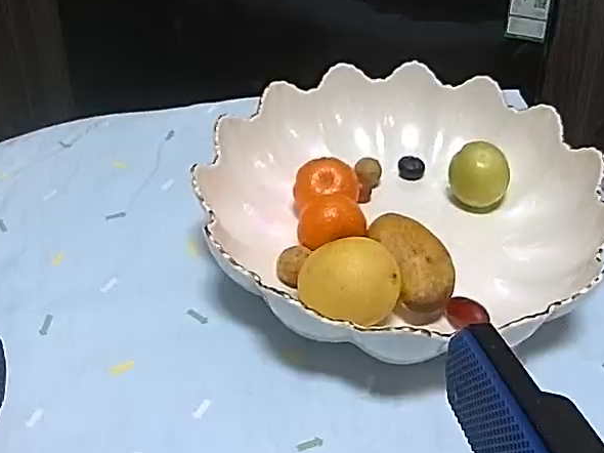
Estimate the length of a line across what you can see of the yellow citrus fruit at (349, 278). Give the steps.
True size ≈ 5.8 cm
Endpoints: (302, 266), (400, 292)
Size in the image = √((400 − 302)² + (292 − 266)²) = 101 px
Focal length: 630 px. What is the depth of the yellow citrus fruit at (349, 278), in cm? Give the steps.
Distance = focal length × true size ÷ size in the image = 630 × 5.8 ÷ 101 = 36.2 cm
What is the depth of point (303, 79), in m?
0.722
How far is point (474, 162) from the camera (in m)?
0.429
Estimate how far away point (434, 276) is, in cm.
35.8
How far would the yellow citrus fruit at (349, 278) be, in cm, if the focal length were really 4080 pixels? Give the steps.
Distance = focal length × true size ÷ size in the image = 4080 × 5.8 ÷ 101 = 234.3 cm
